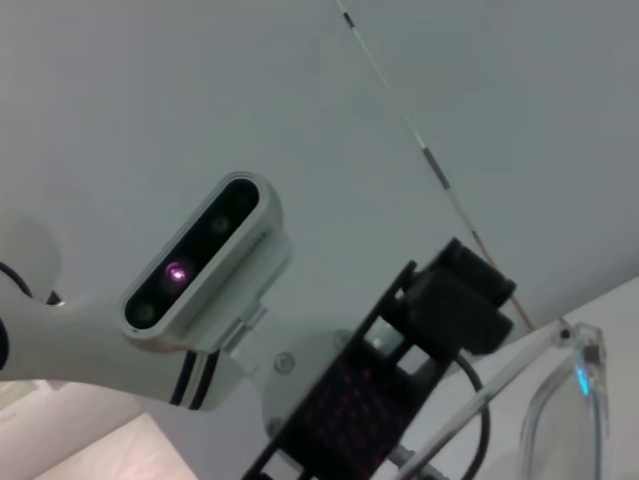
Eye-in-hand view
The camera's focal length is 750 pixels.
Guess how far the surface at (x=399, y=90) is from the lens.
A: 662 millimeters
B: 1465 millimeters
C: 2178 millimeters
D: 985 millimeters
A
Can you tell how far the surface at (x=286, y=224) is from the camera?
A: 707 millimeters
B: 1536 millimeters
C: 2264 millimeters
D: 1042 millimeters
A
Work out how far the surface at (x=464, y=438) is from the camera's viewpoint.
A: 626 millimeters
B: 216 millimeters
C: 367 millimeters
A
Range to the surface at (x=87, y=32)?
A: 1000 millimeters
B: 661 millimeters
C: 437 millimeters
B
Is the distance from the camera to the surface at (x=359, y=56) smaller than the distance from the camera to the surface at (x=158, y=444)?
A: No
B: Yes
B
